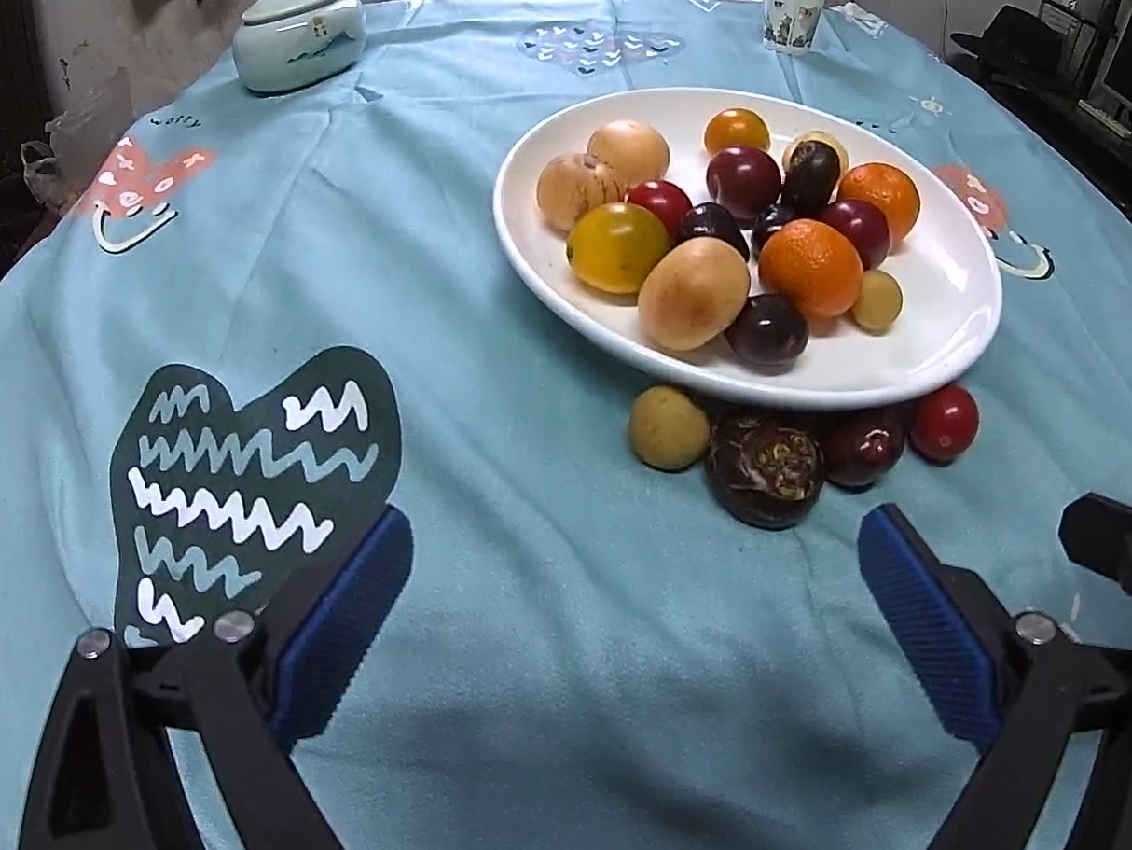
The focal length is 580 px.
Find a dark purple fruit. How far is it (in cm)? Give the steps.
Position in the image: (770, 332)
Edge pixels: (748, 363), (792, 303)
Size in pixels = sqrt((792 - 748)**2 + (363 - 303)**2) = 74 px
Actual size ~ 2.9 cm
Depth = focal length * actual size / size in pixels = 580 * 2.9 / 74 = 22.7 cm
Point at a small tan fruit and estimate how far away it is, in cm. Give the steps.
Position in the image: (667, 425)
Edge pixels: (628, 420), (708, 437)
Size in pixels = sqrt((708 - 628)**2 + (437 - 420)**2) = 82 px
Actual size ~ 2.8 cm
Depth = focal length * actual size / size in pixels = 580 * 2.8 / 82 = 19.8 cm
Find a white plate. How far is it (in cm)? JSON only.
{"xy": [946, 273], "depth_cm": 27.6}
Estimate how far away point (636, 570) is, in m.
0.171
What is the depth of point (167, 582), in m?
0.142
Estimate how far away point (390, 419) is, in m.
0.201
